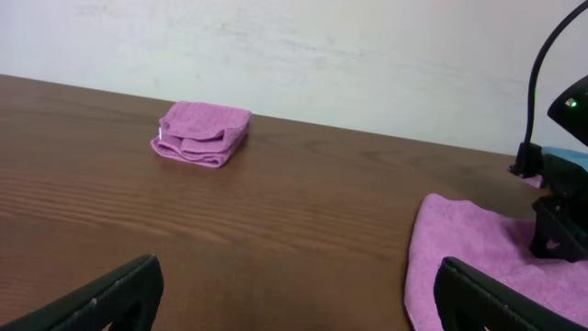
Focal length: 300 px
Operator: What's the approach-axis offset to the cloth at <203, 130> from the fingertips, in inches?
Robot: 13.7 in
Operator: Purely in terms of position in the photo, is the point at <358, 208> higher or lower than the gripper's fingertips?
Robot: higher
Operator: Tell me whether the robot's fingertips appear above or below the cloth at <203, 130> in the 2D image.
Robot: below
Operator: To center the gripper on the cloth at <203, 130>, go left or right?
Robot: left
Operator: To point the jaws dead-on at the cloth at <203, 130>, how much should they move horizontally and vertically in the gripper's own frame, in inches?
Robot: left 5.4 in and down 2.9 in
